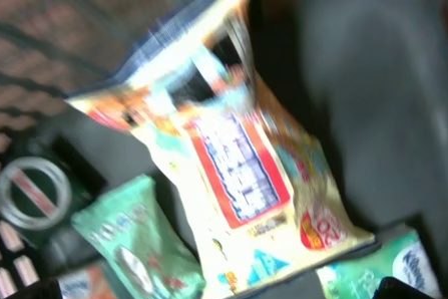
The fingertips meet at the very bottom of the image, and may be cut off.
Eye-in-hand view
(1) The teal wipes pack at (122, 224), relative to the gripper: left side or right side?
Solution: Going by the photo, left.
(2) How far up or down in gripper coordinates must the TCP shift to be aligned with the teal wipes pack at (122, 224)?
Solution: Move 67 millimeters down.
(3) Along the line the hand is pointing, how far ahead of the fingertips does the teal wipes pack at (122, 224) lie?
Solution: Approximately 138 millimeters.
